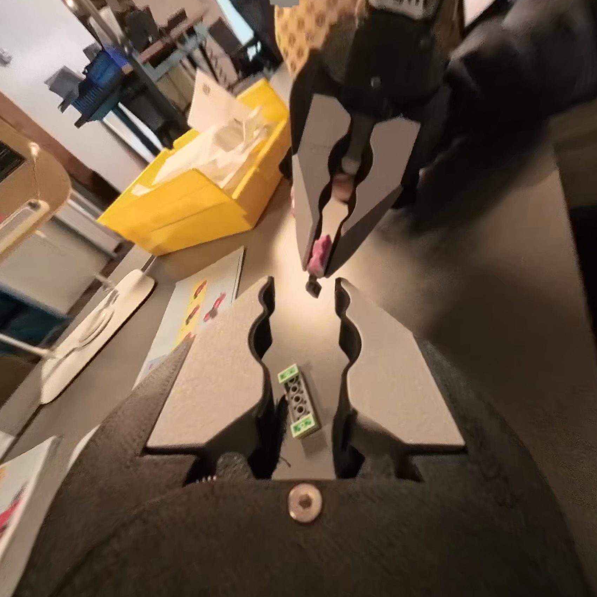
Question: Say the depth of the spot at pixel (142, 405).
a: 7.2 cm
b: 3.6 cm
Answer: a: 7.2 cm

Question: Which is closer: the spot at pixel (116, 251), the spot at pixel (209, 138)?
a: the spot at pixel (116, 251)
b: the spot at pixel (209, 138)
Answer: b: the spot at pixel (209, 138)

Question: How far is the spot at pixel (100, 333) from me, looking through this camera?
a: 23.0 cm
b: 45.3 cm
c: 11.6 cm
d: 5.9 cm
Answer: b: 45.3 cm

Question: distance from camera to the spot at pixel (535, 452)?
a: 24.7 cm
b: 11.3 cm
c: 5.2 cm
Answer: b: 11.3 cm

